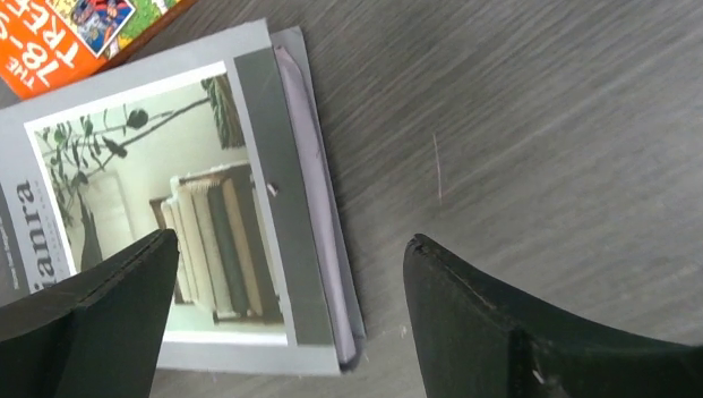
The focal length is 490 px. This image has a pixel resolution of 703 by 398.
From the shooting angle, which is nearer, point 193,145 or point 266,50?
point 266,50

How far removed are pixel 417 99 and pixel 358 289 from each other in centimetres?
9.6

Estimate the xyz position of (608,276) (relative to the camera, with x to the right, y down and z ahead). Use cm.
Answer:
(10.0, 3.0, 20.4)

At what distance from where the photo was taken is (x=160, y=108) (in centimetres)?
21.9

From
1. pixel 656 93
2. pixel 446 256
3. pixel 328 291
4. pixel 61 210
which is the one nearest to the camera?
pixel 446 256

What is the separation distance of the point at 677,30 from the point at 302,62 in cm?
14.4

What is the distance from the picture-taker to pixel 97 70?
0.818 feet

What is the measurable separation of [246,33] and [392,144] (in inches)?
3.15

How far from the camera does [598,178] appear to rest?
198mm

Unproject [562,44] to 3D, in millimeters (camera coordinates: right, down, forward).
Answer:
(79, -58, 192)

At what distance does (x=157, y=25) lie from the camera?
0.239m

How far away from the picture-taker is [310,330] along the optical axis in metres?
0.219

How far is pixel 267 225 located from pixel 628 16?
0.160m

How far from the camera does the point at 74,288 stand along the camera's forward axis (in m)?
0.092

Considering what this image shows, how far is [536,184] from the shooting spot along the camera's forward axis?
206 mm

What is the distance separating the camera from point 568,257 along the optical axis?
20.8 cm

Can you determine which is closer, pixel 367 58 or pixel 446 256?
pixel 446 256

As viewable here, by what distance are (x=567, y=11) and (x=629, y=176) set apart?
2.58 inches

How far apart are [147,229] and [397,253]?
12.6 cm

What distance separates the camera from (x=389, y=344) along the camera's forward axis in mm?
245

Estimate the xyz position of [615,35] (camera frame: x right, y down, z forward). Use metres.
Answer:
(0.095, -0.059, 0.186)

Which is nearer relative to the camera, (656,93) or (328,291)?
(656,93)

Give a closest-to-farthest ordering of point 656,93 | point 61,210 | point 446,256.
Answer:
point 446,256, point 656,93, point 61,210
